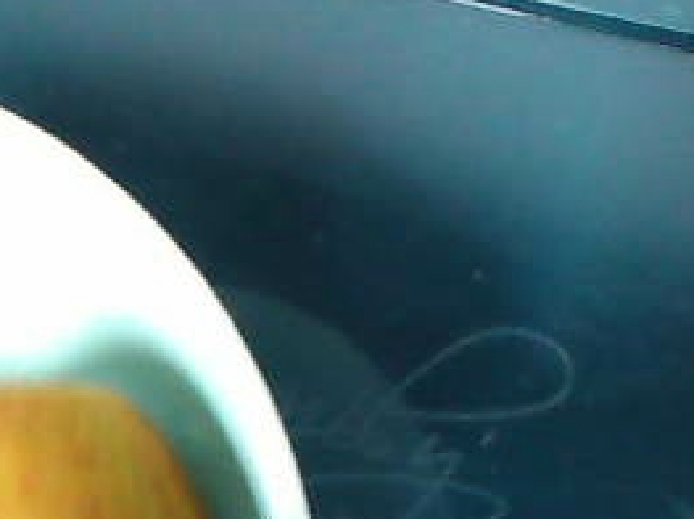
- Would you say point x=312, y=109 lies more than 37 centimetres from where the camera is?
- No.
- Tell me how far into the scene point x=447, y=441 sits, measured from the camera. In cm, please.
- 16.4 centimetres, roughly.
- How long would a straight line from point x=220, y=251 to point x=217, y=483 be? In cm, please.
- 5.0 centimetres or so.
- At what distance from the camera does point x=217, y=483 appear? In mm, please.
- 134 millimetres or so.
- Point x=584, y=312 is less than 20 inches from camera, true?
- Yes.
